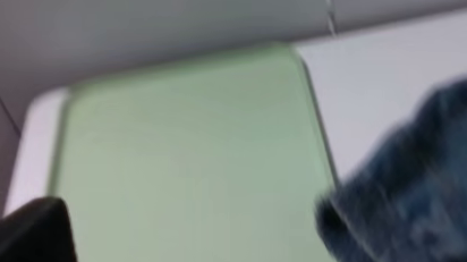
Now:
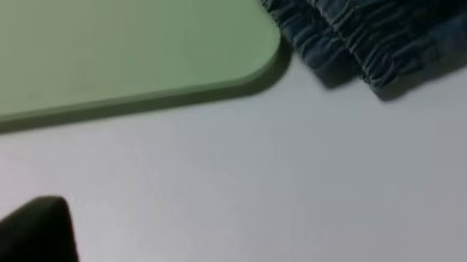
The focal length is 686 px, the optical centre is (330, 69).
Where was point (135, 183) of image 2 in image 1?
out of view
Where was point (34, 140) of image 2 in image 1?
out of view
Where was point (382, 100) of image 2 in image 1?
out of view
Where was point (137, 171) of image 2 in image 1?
out of view
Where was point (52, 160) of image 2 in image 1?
out of view
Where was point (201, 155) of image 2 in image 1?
out of view
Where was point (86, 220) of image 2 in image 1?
out of view
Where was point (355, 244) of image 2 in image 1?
out of view
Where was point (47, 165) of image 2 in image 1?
out of view
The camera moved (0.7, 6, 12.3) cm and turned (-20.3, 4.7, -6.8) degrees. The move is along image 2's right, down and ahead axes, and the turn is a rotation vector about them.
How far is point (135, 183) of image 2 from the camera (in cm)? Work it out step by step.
Match in image 1: out of view, so can't triangulate
Depth by eye ≈ 30.0 cm
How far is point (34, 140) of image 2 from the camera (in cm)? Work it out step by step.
Match in image 1: out of view, so can't triangulate
Depth by eye ≈ 30.6 cm
